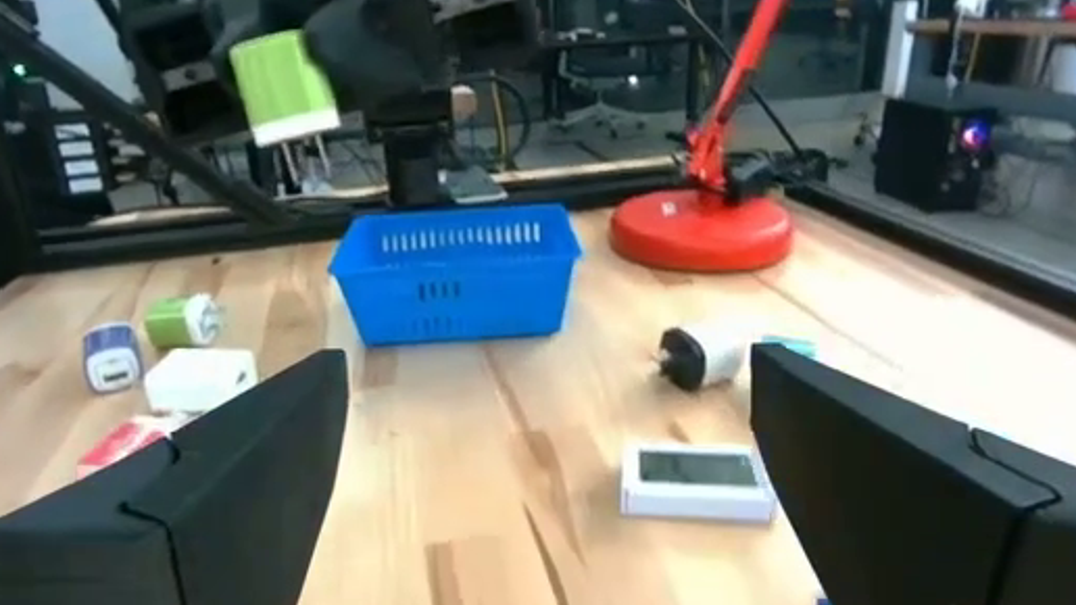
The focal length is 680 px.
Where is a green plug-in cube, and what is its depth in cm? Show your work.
Position in the image: (286, 94)
Endpoints: (269, 36), (299, 136)
Apparent size = √((299 - 269)² + (136 - 36)²) = 104 px
True size ≈ 3.5 cm
Distance = focal length × true size / apparent size = 680 × 3.5 / 104 = 22.9 cm
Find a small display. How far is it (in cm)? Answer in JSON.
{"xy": [666, 468], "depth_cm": 28.7}
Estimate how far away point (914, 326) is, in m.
0.416
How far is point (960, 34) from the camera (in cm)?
312.6
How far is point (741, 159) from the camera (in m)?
0.603
